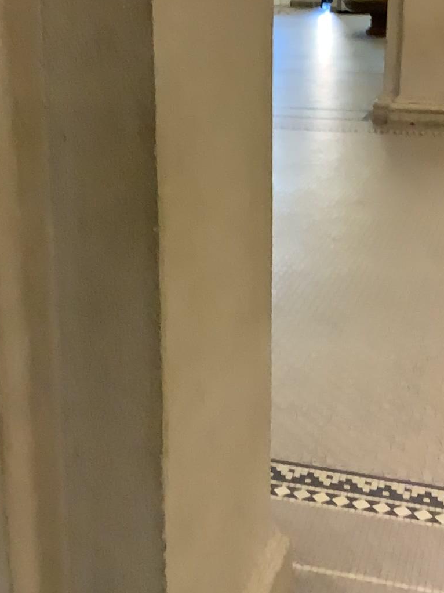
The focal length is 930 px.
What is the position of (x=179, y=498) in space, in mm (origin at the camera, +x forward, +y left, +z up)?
(1673, 74, -348)

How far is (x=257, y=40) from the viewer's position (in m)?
1.80

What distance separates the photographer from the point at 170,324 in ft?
5.08

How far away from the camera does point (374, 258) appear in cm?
494

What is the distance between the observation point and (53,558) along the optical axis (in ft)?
5.26

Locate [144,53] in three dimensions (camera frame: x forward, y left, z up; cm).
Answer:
(133, 11, 35)

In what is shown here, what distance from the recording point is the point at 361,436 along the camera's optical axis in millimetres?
3230

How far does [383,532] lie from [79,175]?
1.70m

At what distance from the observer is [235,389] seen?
1935 mm

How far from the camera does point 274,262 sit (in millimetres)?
4833

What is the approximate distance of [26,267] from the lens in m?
1.42

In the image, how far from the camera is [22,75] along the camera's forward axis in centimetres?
130

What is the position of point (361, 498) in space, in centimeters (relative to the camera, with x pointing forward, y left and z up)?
(289, -42, -60)
